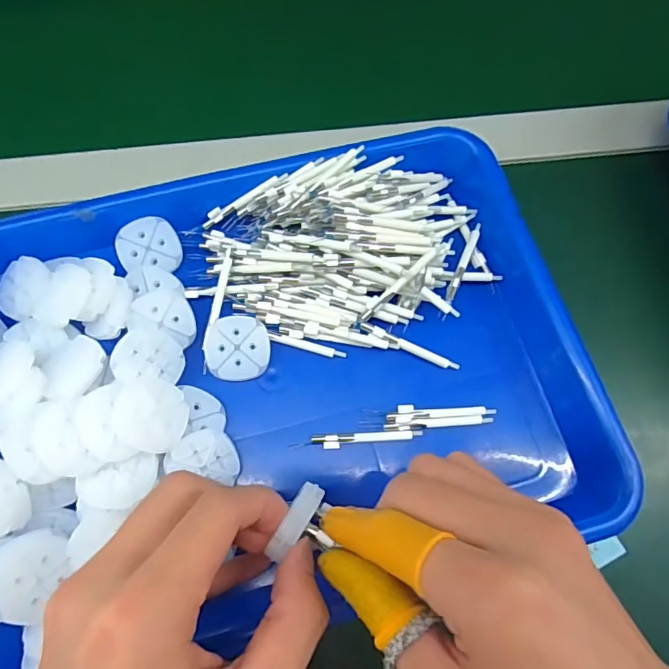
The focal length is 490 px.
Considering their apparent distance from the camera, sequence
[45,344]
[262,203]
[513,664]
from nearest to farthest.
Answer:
1. [513,664]
2. [45,344]
3. [262,203]

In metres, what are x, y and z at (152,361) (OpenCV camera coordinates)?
(-0.094, 0.014, 0.249)

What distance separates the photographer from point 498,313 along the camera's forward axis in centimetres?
30.2

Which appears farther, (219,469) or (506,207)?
(506,207)

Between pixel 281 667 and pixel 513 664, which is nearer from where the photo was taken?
pixel 513 664

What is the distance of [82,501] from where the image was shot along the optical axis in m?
0.21

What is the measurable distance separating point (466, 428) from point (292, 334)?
0.11 meters

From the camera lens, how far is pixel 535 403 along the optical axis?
0.29 metres

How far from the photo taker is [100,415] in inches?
8.50

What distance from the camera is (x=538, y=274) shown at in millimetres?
290

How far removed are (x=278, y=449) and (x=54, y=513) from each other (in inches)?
4.41

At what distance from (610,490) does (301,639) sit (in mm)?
177

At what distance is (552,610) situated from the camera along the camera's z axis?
0.14 m

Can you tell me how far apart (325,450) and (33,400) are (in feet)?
0.47

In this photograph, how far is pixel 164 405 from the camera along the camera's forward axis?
23.3 cm

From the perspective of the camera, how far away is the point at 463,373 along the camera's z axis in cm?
28.5

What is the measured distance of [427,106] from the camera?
70.9 centimetres

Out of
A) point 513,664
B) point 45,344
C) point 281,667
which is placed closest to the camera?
point 513,664

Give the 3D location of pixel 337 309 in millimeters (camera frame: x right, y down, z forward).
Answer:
(1, -15, 285)

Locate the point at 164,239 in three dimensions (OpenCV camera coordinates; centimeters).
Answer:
(-9.9, -5.5, 28.2)

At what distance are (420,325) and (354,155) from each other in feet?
0.35

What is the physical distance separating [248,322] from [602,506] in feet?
0.68
